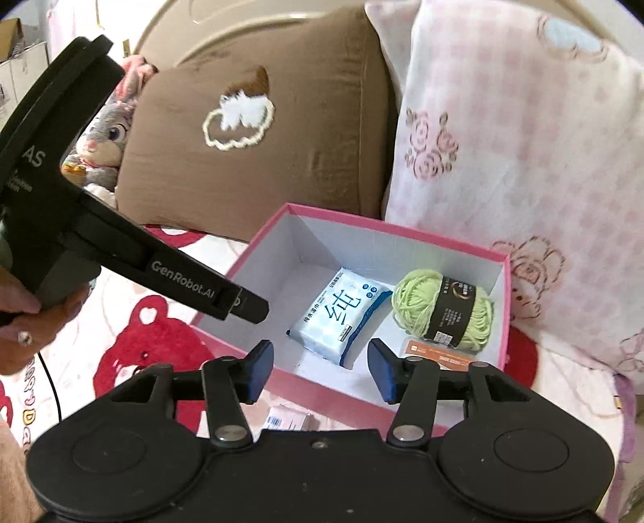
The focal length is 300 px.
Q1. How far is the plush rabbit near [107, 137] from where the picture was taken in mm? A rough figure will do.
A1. 549 mm.

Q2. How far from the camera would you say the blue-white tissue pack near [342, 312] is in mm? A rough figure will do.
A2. 363 mm.

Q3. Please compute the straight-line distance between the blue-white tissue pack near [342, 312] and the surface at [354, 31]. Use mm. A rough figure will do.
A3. 344 mm.

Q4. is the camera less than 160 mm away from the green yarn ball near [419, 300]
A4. No.

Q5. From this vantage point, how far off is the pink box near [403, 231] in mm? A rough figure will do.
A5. 332 mm.

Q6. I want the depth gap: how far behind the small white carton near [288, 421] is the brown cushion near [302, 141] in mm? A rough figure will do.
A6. 46 mm.

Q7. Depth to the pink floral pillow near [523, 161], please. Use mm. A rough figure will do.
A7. 227 mm.

